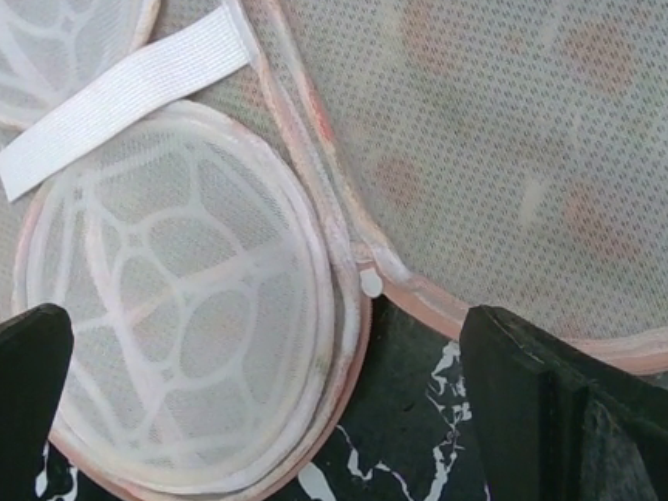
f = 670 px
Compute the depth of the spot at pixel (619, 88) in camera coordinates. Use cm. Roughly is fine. 21
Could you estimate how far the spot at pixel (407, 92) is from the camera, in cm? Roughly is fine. 23
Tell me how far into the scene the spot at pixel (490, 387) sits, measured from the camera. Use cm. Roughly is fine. 13
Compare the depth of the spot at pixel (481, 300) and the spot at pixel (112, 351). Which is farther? spot at pixel (112, 351)
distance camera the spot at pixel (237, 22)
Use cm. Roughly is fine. 23
